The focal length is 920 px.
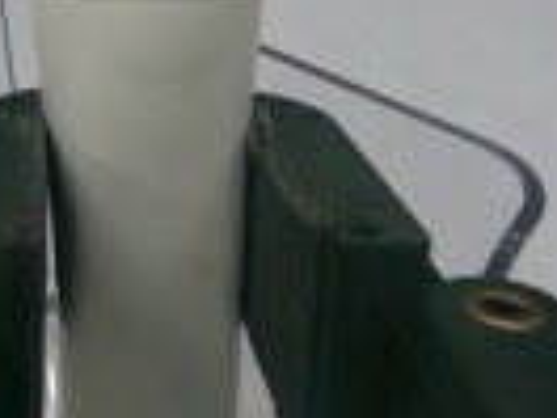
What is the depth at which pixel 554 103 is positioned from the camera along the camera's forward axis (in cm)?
28.6

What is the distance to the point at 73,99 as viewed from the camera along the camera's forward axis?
88 mm

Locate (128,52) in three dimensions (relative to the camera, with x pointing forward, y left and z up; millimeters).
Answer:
(85, 14, 15)

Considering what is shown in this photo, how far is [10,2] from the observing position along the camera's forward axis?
0.14 metres

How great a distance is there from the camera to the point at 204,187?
0.09m

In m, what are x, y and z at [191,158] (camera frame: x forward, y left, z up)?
(0.090, 0.009, 0.005)

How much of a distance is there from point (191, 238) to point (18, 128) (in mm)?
21

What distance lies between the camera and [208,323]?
0.319 feet

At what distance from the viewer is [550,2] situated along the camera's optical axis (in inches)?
12.40

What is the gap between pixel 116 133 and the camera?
0.09m

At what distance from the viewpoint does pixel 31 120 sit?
0.308 feet

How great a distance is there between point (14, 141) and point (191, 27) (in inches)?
0.83

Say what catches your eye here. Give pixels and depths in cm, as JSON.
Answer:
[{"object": "white tube", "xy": [145, 137], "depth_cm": 8.8}]
